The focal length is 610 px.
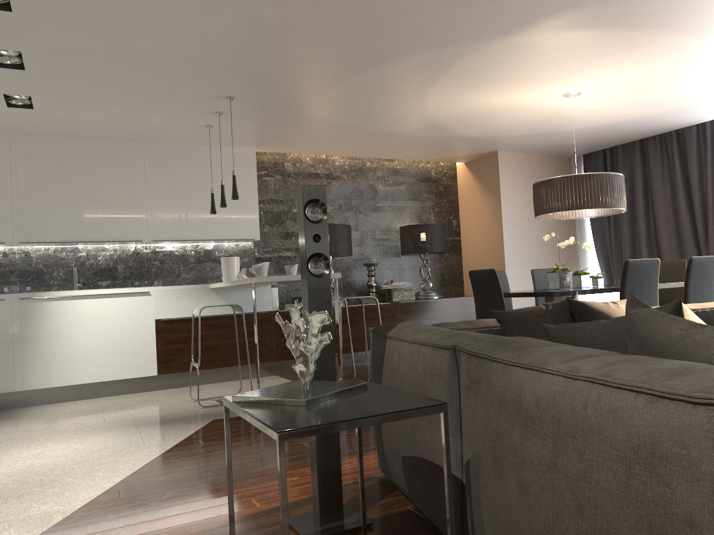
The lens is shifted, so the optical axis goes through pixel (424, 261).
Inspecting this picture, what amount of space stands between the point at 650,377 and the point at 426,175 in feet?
24.0

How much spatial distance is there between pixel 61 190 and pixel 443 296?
4620 millimetres

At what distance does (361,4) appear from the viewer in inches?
139

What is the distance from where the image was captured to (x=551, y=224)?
818cm

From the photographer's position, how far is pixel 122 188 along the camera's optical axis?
6.14 meters

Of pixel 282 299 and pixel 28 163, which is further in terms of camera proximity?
pixel 282 299

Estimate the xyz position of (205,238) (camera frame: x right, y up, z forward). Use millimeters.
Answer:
(-2324, 242, 6507)

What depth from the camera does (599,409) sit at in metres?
1.19

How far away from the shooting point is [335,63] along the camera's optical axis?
443cm

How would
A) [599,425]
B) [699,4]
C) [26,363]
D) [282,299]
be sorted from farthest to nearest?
[282,299], [26,363], [699,4], [599,425]

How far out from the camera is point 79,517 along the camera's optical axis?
251 centimetres

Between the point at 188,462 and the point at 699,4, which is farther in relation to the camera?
the point at 699,4

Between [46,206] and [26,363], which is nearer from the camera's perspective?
[26,363]

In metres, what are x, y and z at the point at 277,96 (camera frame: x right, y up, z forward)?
(-1.22, 1.37, 5.09)

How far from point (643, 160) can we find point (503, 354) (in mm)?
6866

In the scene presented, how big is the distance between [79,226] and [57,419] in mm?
2031

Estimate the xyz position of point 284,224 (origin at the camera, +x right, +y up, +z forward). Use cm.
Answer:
(-167, 44, 730)

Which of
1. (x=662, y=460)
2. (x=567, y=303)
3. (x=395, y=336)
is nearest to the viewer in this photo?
(x=662, y=460)

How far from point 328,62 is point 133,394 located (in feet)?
11.9

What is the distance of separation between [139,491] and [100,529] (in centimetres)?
44

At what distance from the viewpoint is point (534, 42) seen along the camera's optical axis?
13.9ft

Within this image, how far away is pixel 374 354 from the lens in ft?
9.07

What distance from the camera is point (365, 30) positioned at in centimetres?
389
